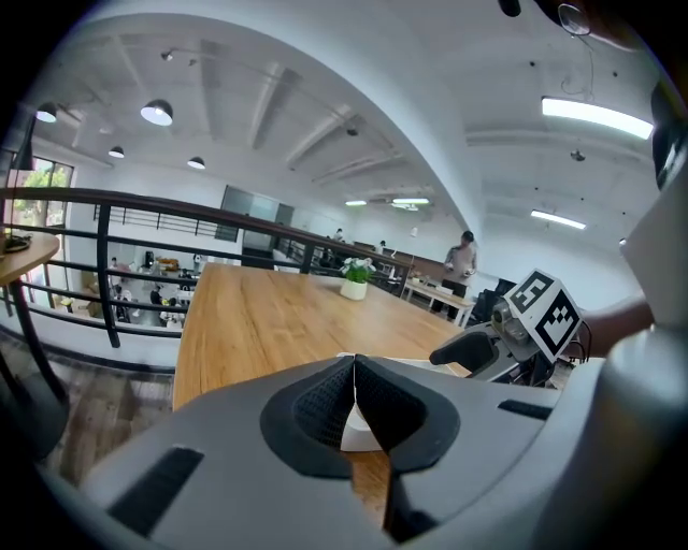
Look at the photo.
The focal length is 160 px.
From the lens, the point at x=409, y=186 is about 4.50 m away.
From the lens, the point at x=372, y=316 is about 0.59 m away.
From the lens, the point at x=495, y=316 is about 0.18 m away.
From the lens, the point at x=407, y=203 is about 4.63 m away.
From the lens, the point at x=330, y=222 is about 6.56 m away.
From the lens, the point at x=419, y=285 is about 2.29 m away.
